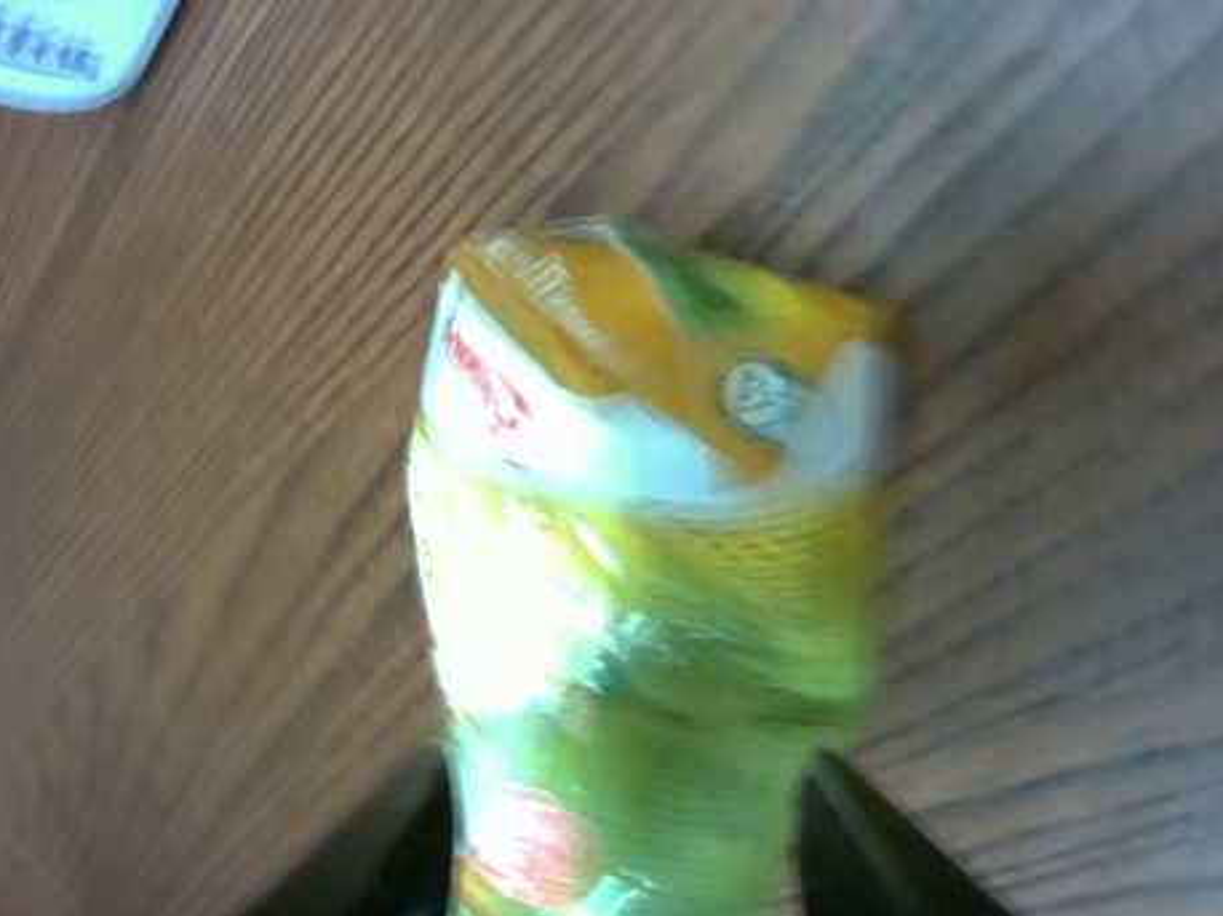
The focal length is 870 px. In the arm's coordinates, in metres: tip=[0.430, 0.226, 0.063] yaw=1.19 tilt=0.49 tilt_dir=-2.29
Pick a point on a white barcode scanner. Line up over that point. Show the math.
White barcode scanner: at (33, 54)
Spot straight below the gripper: (695, 704)
Offset right in the picture ≈ -0.161 m
Offset up in the picture ≈ 0.095 m
Picture right, in the arm's axes = (cos(yaw), sin(yaw)) = (cos(1.19), sin(1.19)) = (0.372, 0.928)
Picture up, in the arm's axes = (-sin(yaw), cos(yaw)) = (-0.928, 0.372)
Move = offset right × picture right + offset up × picture up = -0.161 × (0.372, 0.928) + 0.095 × (-0.928, 0.372) = (-0.148, -0.114) m
Target = tip + move = (0.430, 0.226) + (-0.148, -0.114) = (0.282, 0.112) m
Distance to move = √((-0.148)² + (-0.114)²) = 0.187 m
Lined up before moving (within 0.02 m)? 0.187 ≥ 0.02, so no
